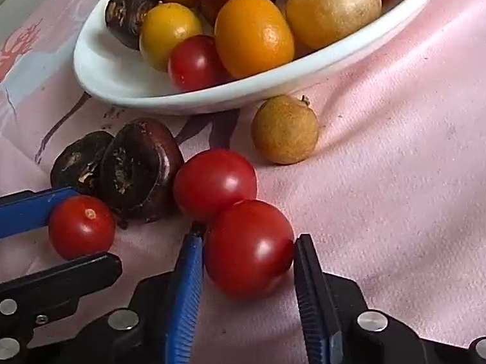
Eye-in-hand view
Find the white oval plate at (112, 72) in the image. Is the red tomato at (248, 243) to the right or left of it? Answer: right
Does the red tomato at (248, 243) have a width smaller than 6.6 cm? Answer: yes
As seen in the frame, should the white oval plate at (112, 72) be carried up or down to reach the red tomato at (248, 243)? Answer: down
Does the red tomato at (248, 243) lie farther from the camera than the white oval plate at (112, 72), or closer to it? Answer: closer
